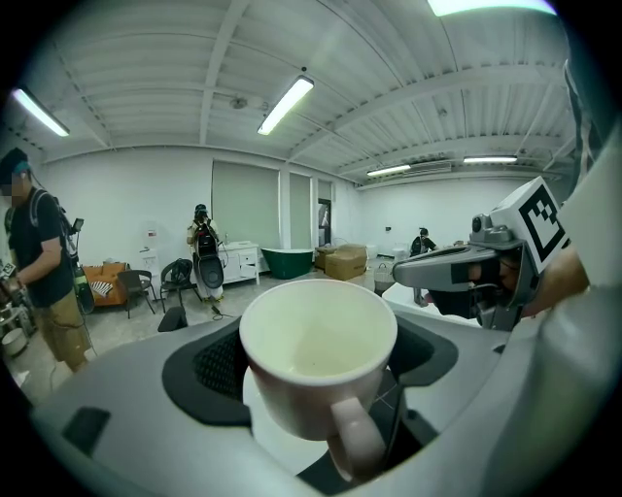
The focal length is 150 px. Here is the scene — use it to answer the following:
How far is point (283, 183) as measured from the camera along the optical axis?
10.806ft

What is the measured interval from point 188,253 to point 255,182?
6.522 ft

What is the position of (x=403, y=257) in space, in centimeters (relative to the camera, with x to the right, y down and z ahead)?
(262.9, 36.3, 388.6)

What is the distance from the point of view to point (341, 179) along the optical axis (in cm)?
455.0

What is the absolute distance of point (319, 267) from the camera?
360.4 centimetres

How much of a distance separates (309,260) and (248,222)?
5.173 feet

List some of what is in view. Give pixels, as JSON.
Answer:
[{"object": "white mug", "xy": [317, 355]}]

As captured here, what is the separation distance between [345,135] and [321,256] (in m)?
2.63

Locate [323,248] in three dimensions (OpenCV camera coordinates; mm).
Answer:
(226, 87, 3506)

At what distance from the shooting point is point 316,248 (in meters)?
3.65

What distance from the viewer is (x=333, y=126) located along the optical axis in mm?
1965

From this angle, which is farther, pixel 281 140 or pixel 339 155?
pixel 339 155

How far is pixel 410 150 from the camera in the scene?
8.057 feet

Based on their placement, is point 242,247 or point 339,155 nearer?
point 242,247

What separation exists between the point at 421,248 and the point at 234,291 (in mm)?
3855

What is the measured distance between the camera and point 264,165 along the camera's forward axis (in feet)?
9.66

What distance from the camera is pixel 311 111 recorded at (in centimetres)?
170.5
